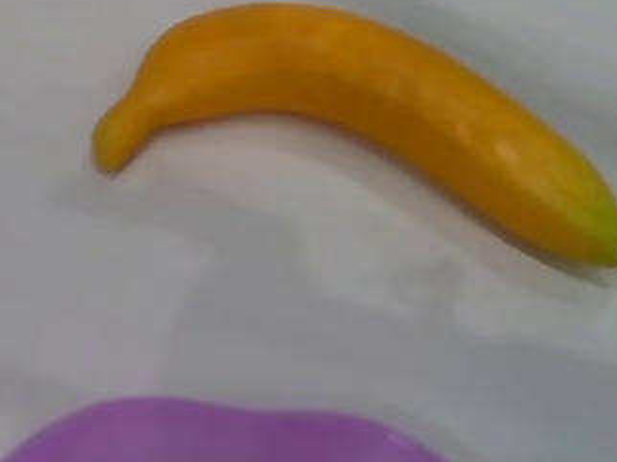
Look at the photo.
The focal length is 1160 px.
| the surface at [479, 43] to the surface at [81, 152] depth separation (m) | 0.057 |
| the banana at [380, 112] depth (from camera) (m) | 0.368 |
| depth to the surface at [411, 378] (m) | 0.341 |
